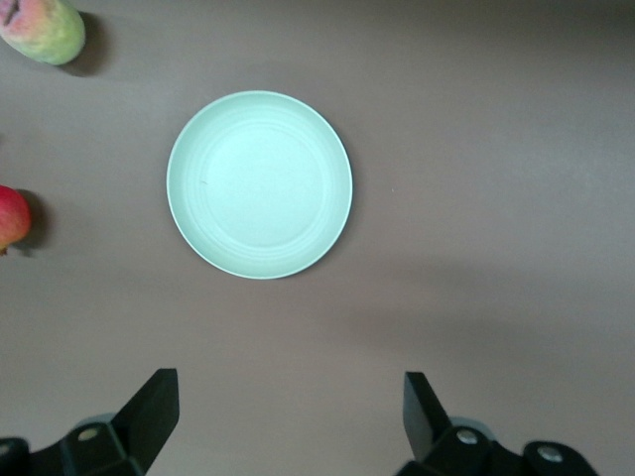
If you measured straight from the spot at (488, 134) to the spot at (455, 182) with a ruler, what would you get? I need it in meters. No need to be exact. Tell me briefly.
About 0.07 metres.
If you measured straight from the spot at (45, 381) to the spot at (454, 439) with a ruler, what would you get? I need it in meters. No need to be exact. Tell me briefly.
About 0.63 metres.
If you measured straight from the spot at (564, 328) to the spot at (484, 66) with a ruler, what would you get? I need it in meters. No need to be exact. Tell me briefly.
About 0.35 metres.
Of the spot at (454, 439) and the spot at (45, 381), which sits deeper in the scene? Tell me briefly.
The spot at (45, 381) lies farther out.
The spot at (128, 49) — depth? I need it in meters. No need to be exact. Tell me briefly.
0.47 metres, roughly.
